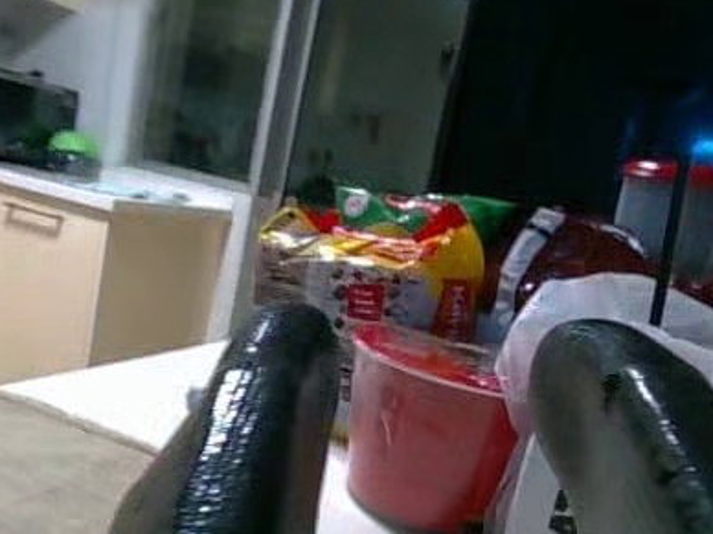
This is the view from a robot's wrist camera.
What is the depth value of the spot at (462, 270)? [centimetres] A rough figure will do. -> 47 cm.
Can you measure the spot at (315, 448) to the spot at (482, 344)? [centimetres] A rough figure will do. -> 40 cm.
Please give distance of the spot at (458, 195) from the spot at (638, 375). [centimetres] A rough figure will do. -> 50 cm.
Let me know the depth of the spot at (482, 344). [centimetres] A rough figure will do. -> 47 cm.
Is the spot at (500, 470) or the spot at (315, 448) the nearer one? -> The spot at (315, 448).
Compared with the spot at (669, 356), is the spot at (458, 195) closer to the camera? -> No.
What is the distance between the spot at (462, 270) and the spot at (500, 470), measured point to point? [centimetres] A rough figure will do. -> 16 cm.
